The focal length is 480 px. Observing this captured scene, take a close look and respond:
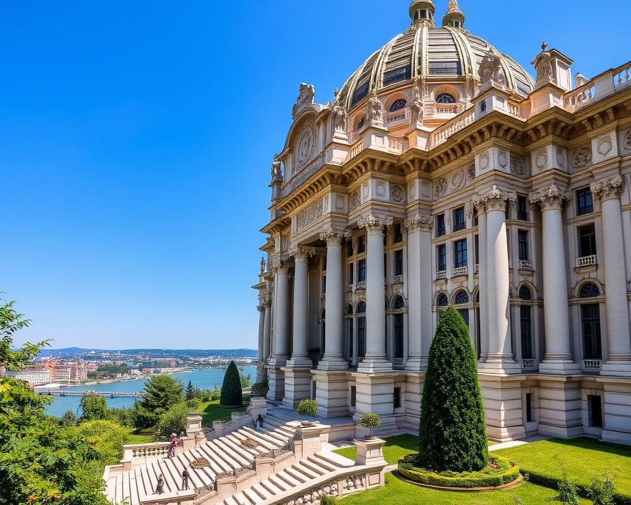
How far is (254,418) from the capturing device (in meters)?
30.4

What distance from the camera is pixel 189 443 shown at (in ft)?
95.5

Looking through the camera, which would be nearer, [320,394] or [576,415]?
[576,415]

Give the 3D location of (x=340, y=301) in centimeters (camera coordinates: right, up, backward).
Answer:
(159, -308, -2994)

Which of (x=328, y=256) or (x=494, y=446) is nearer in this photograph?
(x=494, y=446)

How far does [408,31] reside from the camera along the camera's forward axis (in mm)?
46875

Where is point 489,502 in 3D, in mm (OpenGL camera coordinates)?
(5282, -7599, -14469)

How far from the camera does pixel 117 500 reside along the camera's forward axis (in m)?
22.1

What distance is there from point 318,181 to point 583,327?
17.3 metres

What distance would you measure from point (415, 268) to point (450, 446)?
40.2 ft

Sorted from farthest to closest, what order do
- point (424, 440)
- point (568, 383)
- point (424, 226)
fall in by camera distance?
point (424, 226), point (568, 383), point (424, 440)

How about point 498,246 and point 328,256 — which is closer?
point 498,246

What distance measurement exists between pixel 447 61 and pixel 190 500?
35864 mm

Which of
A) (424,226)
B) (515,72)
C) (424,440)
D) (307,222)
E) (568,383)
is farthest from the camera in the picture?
(515,72)

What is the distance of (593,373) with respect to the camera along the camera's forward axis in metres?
21.2

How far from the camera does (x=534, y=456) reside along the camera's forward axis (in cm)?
1830

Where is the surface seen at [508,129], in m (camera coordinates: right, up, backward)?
(9.37, 5.99, -23.14)

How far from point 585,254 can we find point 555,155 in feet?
16.3

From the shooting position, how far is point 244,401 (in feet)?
166

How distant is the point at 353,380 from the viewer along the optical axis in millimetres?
28188

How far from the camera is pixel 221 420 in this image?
102ft

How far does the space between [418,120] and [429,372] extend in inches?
643

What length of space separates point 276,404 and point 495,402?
1842 centimetres
